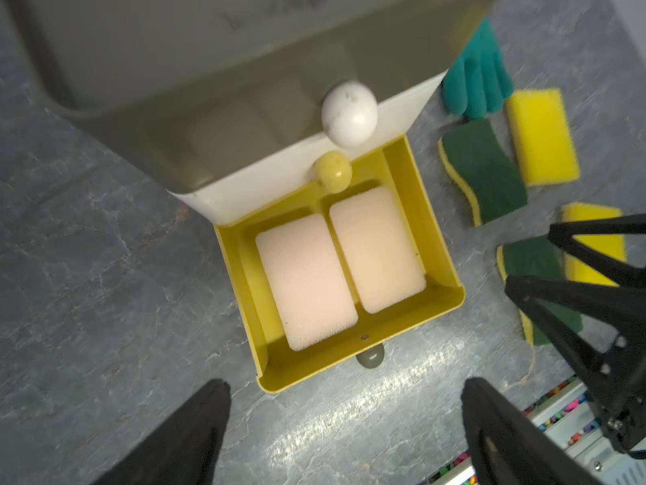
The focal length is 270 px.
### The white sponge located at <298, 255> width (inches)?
2.8 in.

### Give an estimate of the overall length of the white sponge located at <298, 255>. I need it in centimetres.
11.2 cm.

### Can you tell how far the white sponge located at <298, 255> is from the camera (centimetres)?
27.1 cm.

